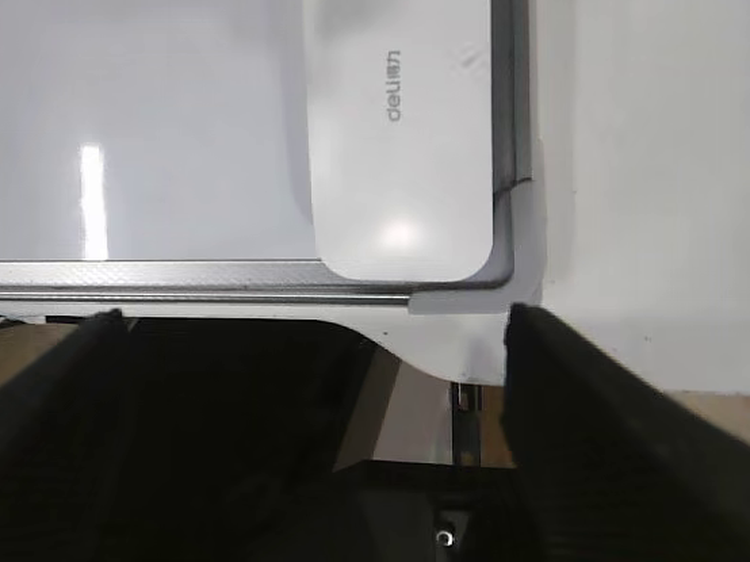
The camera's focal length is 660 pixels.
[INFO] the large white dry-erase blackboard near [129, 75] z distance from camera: 27.6 cm
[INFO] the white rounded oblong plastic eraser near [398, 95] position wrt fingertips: 3.0 cm to the right / 1.8 cm up / 11.4 cm forward
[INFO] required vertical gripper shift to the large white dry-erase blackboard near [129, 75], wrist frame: 1.1 cm up
